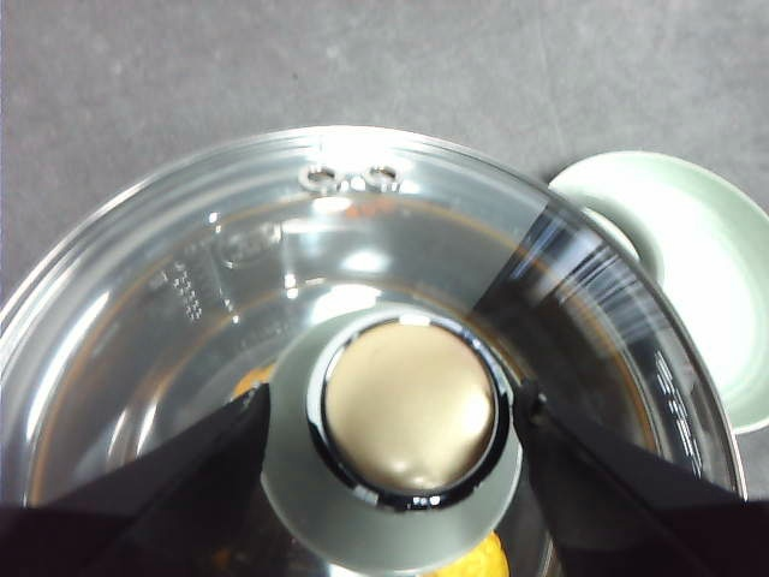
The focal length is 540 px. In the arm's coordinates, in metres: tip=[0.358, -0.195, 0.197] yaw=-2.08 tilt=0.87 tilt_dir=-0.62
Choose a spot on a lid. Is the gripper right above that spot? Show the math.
Lid: pixel (242, 277)
Spot straight below the gripper: (393, 399)
Offset right in the image ≈ -0.053 m
Offset up in the image ≈ 0.075 m
Image right, in the arm's axes = (cos(yaw), sin(yaw)) = (cos(-2.08), sin(-2.08)) = (-0.487, -0.873)
Image up, in the arm's axes = (-sin(yaw), cos(yaw)) = (0.873, -0.487)
Move = offset right × image right + offset up × image up = -0.053 × (-0.487, -0.873) + 0.075 × (0.873, -0.487) = (0.091, 0.010) m
Target = tip + move = (0.358, -0.195) + (0.091, 0.010) = (0.449, -0.185) m
Length of the move = √(0.091² + 0.010²) = 0.092 m
Lined up (within 0.02 m)? 0.092 ≥ 0.02, so no
